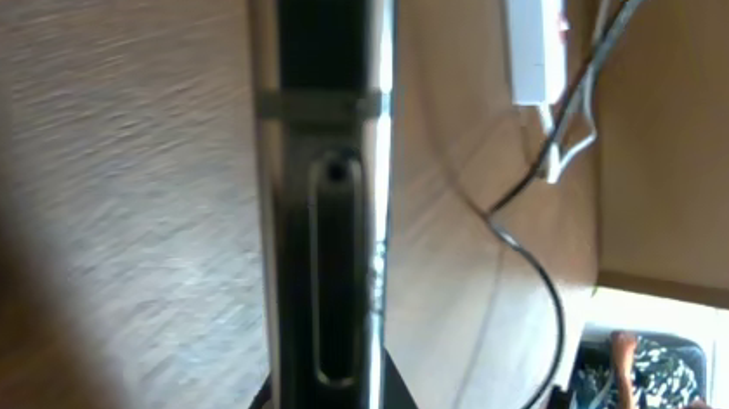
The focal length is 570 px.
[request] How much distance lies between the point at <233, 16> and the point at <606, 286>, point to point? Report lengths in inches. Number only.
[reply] 32.0
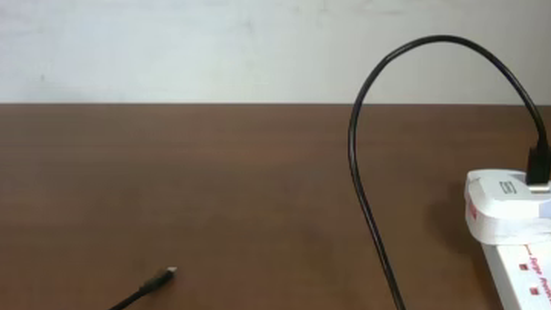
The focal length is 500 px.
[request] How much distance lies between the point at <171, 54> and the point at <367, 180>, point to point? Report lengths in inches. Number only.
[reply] 11.8
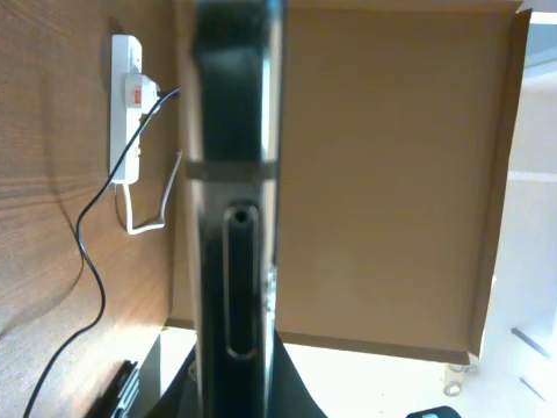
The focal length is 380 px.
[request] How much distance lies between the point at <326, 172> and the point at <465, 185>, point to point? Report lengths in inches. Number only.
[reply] 12.8
